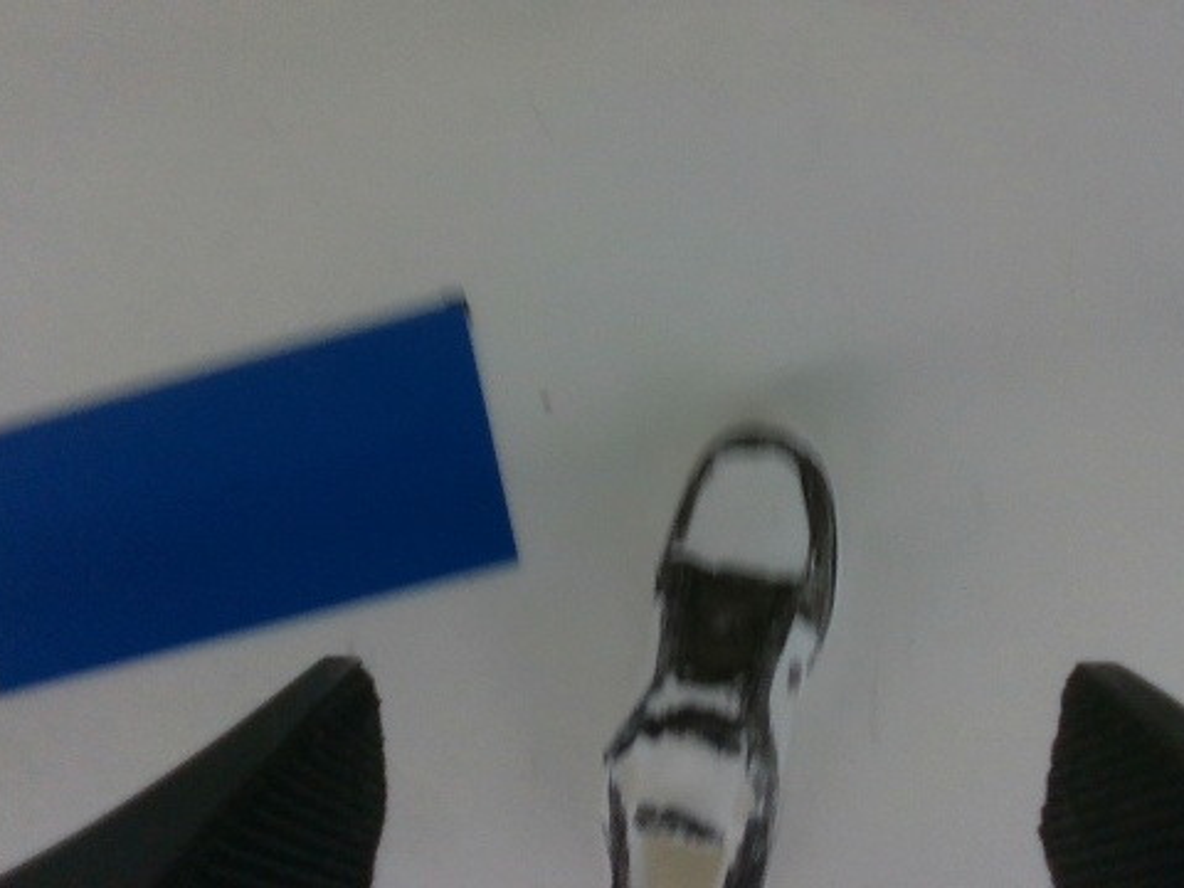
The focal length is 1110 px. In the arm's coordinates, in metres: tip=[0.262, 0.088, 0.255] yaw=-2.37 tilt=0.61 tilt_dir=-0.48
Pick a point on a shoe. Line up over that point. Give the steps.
Shoe: pixel (726, 664)
Going straight down, the gripper lands at: (839, 718)
Error right in the image ≈ -0.025 m
Error up in the image ≈ 0.015 m
Image right, in the arm's axes = (cos(yaw), sin(yaw)) = (cos(-2.37), sin(-2.37)) = (-0.717, -0.697)
Image up, in the arm's axes = (-sin(yaw), cos(yaw)) = (0.697, -0.717)
Move = error right × image right + error up × image up = -0.025 × (-0.717, -0.697) + 0.015 × (0.697, -0.717) = (0.028, 0.007) m
New position = tip + move = (0.262, 0.088) + (0.028, 0.007) = (0.290, 0.095) m
Distance to move = √(0.028² + 0.007²) = 0.029 m
Already lined up (within 0.02 m)? 0.029 ≥ 0.02, so no
